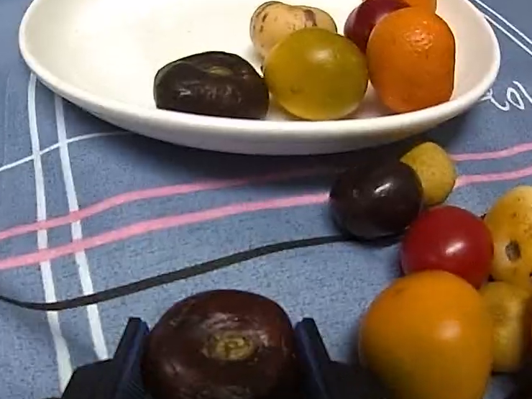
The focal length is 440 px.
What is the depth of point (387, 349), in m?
0.097
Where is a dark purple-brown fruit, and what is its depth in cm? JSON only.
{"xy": [223, 362], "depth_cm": 10.0}
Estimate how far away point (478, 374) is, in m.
0.090
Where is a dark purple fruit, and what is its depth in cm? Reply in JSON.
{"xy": [211, 85], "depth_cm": 15.3}
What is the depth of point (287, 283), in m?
0.137
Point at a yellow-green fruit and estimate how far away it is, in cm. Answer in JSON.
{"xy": [316, 72], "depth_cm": 15.4}
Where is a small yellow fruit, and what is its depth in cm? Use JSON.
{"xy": [431, 171], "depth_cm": 14.3}
